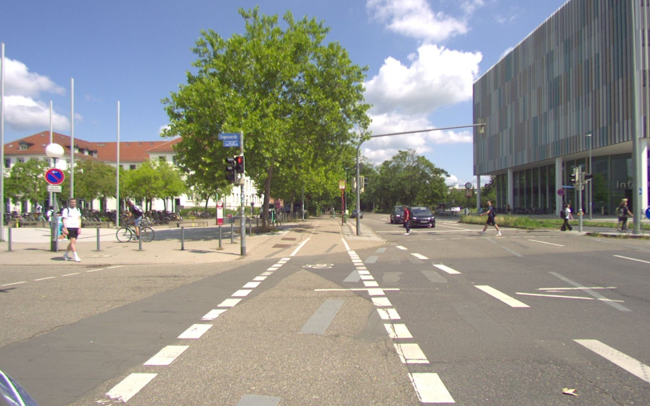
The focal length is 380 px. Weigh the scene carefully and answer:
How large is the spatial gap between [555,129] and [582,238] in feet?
150

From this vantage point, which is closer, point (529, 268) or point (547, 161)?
point (529, 268)

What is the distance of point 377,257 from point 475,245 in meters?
5.07

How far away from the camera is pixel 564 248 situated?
11983 millimetres

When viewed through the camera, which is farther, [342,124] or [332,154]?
[332,154]

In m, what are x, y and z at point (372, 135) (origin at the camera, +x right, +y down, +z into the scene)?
(2.40, -3.37, 19.45)

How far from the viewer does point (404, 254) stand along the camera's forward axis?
446 inches

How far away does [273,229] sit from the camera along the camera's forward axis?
845 inches

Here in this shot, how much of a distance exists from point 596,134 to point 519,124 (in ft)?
61.0

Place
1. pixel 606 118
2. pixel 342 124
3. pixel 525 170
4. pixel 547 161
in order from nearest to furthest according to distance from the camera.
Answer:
pixel 342 124
pixel 606 118
pixel 547 161
pixel 525 170

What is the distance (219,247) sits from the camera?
13.3 meters

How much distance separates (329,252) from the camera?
12.3m

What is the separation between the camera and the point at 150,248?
1349 cm

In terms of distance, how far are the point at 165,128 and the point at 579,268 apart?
1764 centimetres

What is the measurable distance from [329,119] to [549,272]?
1180 centimetres

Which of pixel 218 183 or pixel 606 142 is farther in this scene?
pixel 606 142

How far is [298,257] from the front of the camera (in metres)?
11.0

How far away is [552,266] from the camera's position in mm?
8543

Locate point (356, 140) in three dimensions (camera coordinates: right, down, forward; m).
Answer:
(1.83, -3.55, 22.37)

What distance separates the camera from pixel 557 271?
7.90 m

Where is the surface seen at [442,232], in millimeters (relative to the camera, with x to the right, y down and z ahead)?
(6531, 1615, 21408)

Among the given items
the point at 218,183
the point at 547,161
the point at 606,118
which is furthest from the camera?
the point at 547,161

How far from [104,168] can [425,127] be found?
98.4 feet
